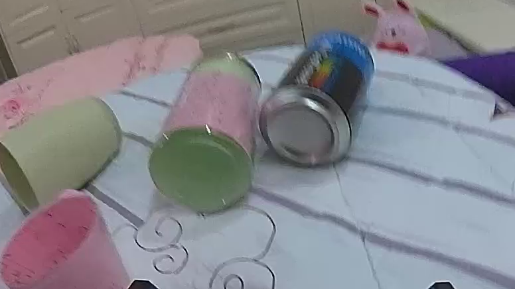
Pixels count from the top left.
Hey, how wide's the dark can? Answer: 57 mm.
Which has the larger distance to the camera, the pale green cup at pixel (63, 148) or the pink cup at pixel (59, 276)? Answer: The pale green cup.
Camera distance of the dark can? Answer: 259 mm.
